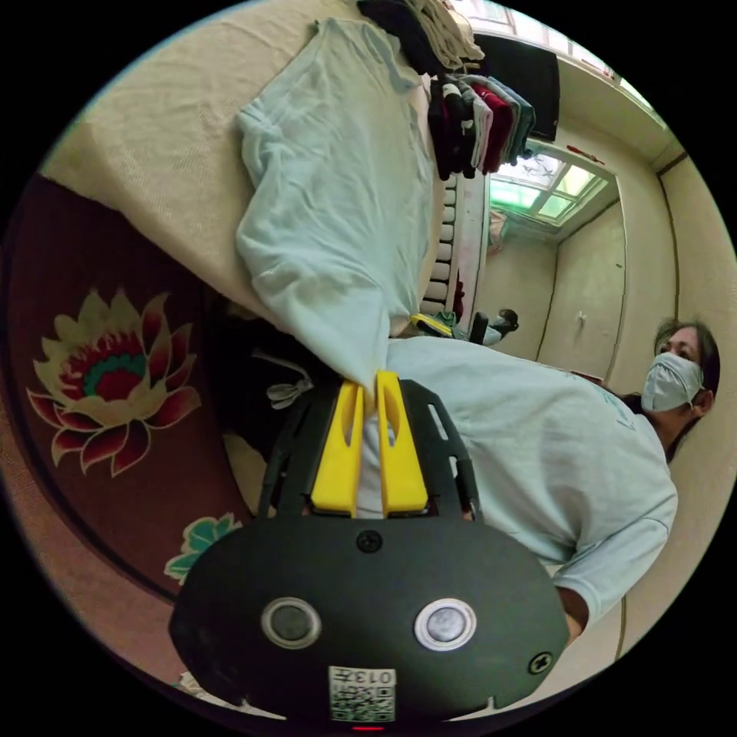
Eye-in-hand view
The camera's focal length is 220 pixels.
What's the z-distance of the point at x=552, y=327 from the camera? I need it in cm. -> 289 cm
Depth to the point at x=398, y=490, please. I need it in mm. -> 65 mm
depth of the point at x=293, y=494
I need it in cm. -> 6 cm
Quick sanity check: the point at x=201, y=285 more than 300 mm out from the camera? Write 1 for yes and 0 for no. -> 0
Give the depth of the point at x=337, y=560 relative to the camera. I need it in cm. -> 4 cm
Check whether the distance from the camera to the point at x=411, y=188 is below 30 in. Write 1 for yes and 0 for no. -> 1
